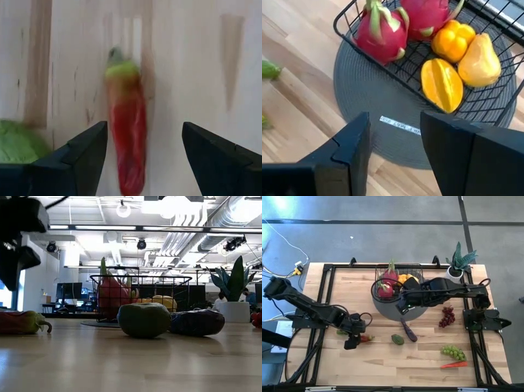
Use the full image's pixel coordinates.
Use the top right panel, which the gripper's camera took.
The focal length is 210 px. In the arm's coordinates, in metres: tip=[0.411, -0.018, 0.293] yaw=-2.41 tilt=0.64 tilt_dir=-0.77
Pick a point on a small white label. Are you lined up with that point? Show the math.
Small white label: at (400, 125)
Where the gripper would land if it went straight down: (390, 137)
Error right in the picture ~ 0.017 m
Error up in the picture ~ 0.022 m
Picture right, in the arm's axes = (cos(yaw), sin(yaw)) = (cos(-2.41), sin(-2.41)) = (-0.744, -0.668)
Picture up, in the arm's axes = (-sin(yaw), cos(yaw)) = (0.668, -0.744)
Move = error right * picture right + error up * picture up = 0.017 * (-0.744, -0.668) + 0.022 * (0.668, -0.744) = (0.002, -0.028) m
Goal = tip + move = (0.411, -0.018) + (0.002, -0.028) = (0.413, -0.046) m
Distance to move = sqrt(0.002**2 + (-0.028)**2) = 0.028 m
Lined up (within 0.02 m)? 0.028 >= 0.02, so no
